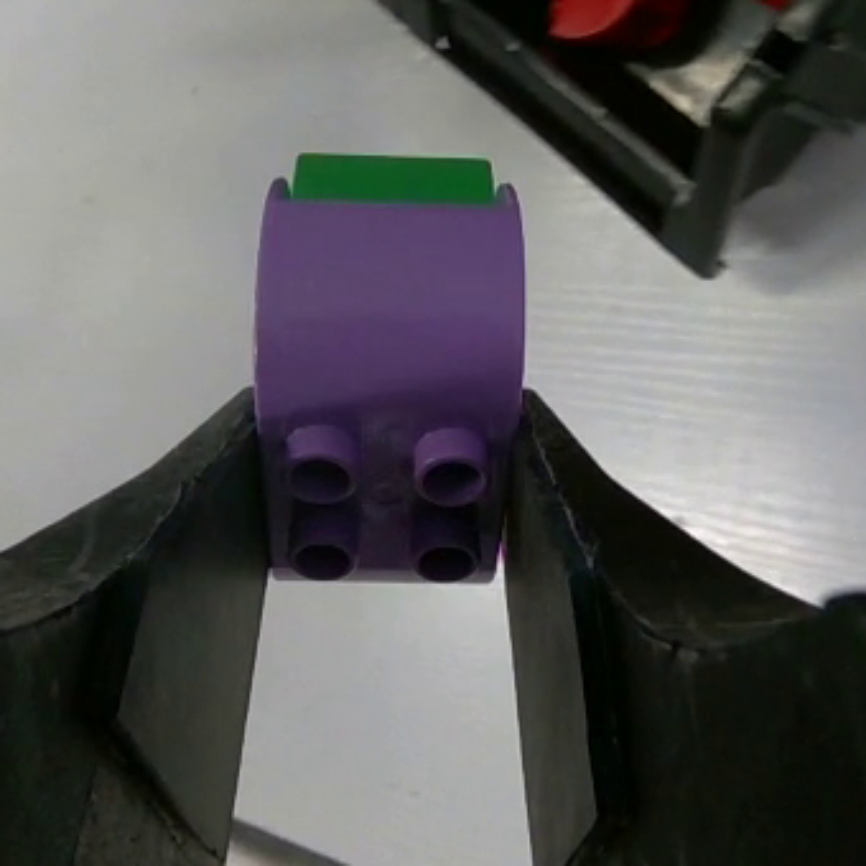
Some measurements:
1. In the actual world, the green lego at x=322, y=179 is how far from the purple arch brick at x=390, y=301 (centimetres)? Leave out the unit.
2.3
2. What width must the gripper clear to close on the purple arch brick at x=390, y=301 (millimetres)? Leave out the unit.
32
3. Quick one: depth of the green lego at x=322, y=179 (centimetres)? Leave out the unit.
13.2
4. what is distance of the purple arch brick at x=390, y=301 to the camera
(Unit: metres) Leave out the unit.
0.119
